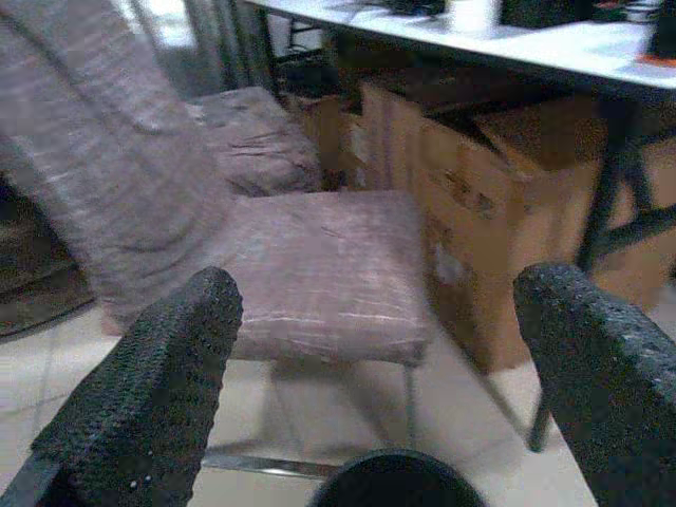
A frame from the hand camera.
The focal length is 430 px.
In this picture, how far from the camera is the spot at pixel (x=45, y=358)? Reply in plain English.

In this image, the depth of the spot at pixel (x=45, y=358) is roughly 1077 mm.

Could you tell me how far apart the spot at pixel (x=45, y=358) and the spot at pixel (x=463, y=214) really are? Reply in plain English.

In the real scene, the spot at pixel (x=45, y=358) and the spot at pixel (x=463, y=214) are separated by 1063 mm, point to point.

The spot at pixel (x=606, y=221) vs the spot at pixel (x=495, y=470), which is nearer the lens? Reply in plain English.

Of the spot at pixel (x=606, y=221) and the spot at pixel (x=495, y=470), the camera is closer to the spot at pixel (x=606, y=221).

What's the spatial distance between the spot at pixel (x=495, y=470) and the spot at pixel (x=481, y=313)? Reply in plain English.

The Euclidean distance from the spot at pixel (x=495, y=470) to the spot at pixel (x=481, y=313) measures 294 mm.

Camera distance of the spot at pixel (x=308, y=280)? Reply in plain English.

Measured from the camera, the spot at pixel (x=308, y=280) is 659 mm away.

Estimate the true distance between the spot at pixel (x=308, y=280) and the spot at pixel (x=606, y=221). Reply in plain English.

The segment joining the spot at pixel (x=308, y=280) and the spot at pixel (x=606, y=221) has a length of 411 mm.

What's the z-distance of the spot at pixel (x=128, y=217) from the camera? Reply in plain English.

The spot at pixel (x=128, y=217) lies at roughly 617 mm from the camera.

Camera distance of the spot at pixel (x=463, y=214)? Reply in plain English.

The photo places the spot at pixel (x=463, y=214) at a depth of 849 mm.

